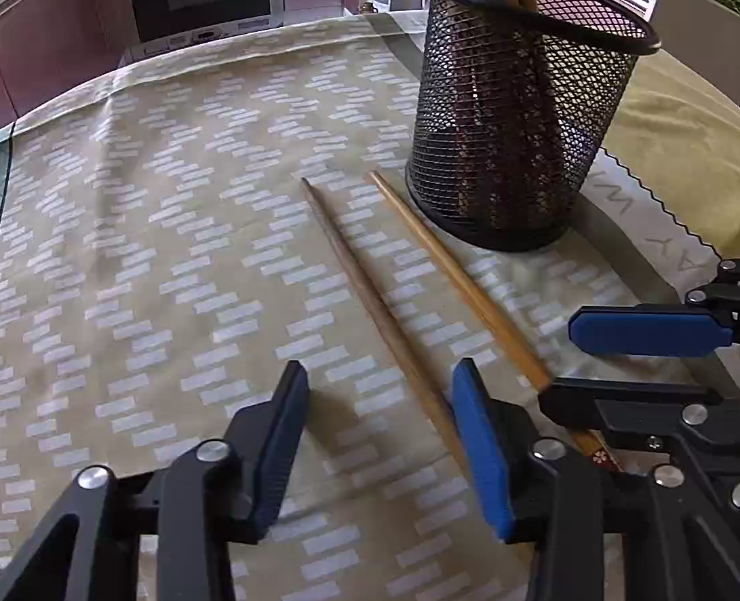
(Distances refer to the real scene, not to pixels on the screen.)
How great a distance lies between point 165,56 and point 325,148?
0.497ft

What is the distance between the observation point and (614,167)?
0.203 metres

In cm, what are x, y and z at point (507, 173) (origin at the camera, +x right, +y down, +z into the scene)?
(4.9, -4.5, 13.8)

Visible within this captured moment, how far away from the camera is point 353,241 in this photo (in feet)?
0.537

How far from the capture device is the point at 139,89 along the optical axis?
20.9 centimetres

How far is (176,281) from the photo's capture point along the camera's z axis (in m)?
0.149

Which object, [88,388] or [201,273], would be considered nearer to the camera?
[88,388]

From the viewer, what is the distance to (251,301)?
147mm

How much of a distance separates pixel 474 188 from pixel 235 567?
0.151 metres

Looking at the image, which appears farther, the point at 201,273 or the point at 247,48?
the point at 247,48

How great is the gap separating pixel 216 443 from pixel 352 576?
0.189ft

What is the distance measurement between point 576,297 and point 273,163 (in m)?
0.149

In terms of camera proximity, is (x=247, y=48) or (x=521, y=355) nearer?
(x=521, y=355)

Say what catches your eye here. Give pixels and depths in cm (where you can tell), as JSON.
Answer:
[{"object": "black mesh holder", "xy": [513, 132]}, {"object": "lighter chopstick", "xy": [458, 275], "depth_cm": 15.5}, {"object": "darker chopstick", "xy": [370, 295], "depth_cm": 14.8}, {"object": "patterned tablecloth", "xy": [140, 234], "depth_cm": 16.1}]

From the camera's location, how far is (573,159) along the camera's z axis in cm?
13.2

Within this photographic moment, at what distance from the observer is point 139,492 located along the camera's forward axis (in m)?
0.070

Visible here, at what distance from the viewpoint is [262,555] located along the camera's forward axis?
10.1cm

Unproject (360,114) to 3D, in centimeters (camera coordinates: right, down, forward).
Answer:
(-0.6, -10.1, 21.3)
